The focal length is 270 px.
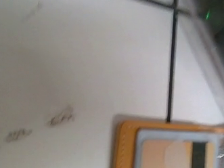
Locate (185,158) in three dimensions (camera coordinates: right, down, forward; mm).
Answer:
(44, 45, 154)

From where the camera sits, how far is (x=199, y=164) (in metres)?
0.16

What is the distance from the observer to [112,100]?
14.4 centimetres

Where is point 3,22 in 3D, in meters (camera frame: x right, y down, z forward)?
(-0.047, -0.027, 0.123)

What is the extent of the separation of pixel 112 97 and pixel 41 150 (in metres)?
0.04

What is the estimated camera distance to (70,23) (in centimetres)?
13.6

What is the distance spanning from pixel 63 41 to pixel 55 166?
0.06m

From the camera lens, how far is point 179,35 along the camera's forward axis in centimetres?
16.6

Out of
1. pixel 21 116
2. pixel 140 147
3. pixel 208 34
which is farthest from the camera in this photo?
pixel 208 34

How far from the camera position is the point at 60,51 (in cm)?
13.3

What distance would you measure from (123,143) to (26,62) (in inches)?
2.46

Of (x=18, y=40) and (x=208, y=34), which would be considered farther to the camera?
(x=208, y=34)

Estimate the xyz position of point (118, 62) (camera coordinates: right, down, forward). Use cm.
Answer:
(0.4, -1.2, 14.6)

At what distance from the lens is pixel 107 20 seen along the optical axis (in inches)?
5.71

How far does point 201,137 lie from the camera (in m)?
0.16

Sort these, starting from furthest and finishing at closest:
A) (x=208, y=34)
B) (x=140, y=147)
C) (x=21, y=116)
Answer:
1. (x=208, y=34)
2. (x=140, y=147)
3. (x=21, y=116)

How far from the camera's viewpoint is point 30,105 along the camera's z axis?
12.5 cm

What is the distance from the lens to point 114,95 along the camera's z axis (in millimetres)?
144

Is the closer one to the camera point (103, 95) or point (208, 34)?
point (103, 95)

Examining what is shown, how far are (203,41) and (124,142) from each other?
0.287ft

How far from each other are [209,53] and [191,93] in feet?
0.10

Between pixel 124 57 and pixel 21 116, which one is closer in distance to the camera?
pixel 21 116
